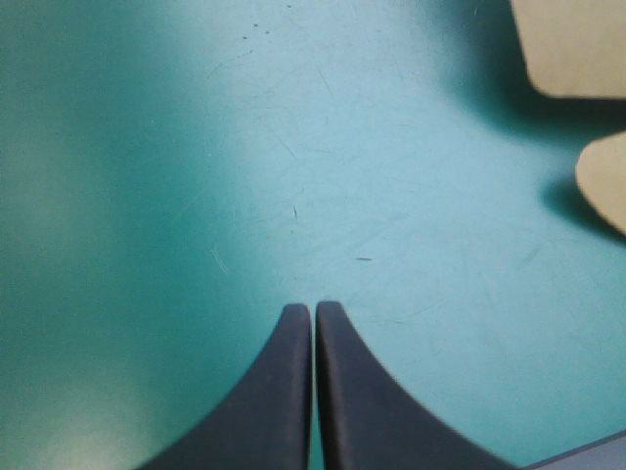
The camera sees the spot at pixel (175, 59) at a depth of 0.339 m.
Measured from the camera, the spot at pixel (100, 440) is 0.254 m away.
The depth at the spot at pixel (163, 26) is 0.348 m.
Measured from the camera, the spot at pixel (450, 440) is 0.064 m away.
The depth at the spot at pixel (300, 110) is 0.323 m.
The spot at pixel (487, 64) has a depth from the camera of 0.335 m.
In this image, the depth of the spot at pixel (197, 206) is roughly 0.299 m.
